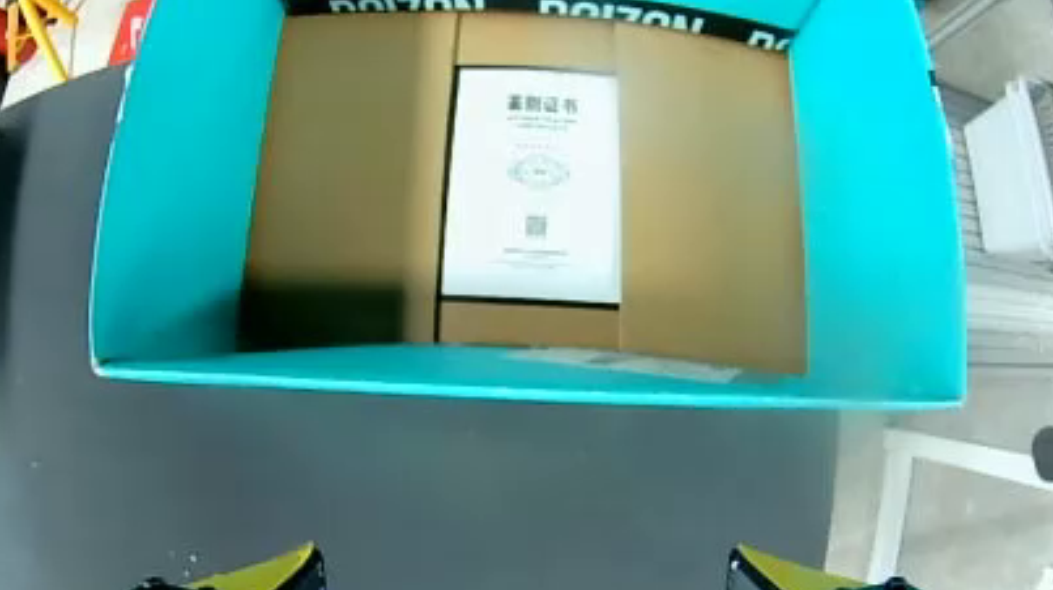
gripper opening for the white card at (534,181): 0.112 m.
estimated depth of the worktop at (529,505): 0.350 m.
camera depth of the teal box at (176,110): 0.232 m.
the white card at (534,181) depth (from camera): 0.350 m.
